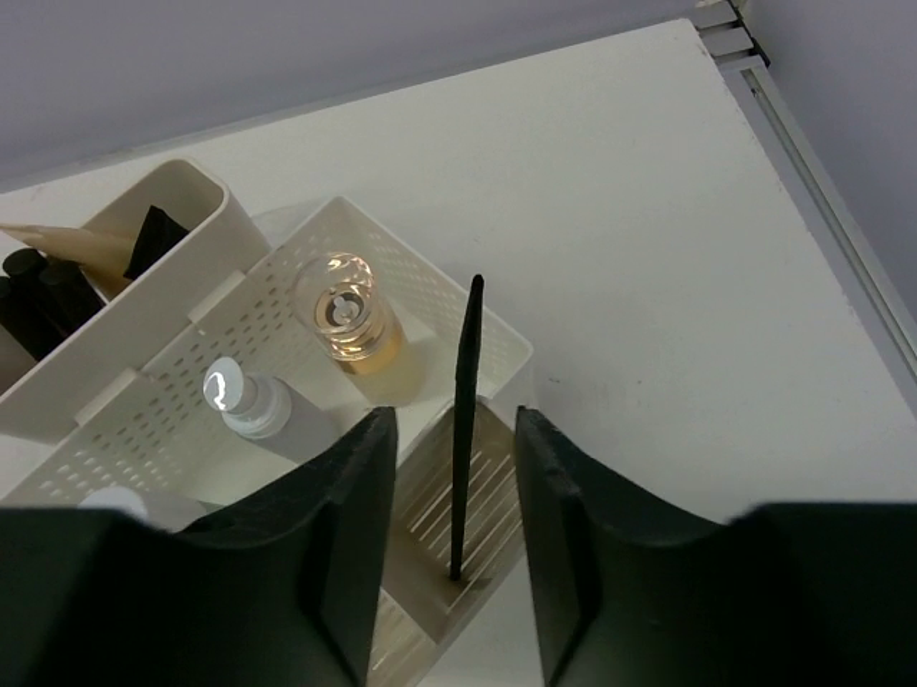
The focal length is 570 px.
Right or left: which direction should I push the grey bottle at (241, 398) to widen its gap from the photo's centre line?
=> left
A puck slides from the white compartment box at (272, 308) horizontally toward the left border of the image. Will it go over the image's central vertical line?
=> no
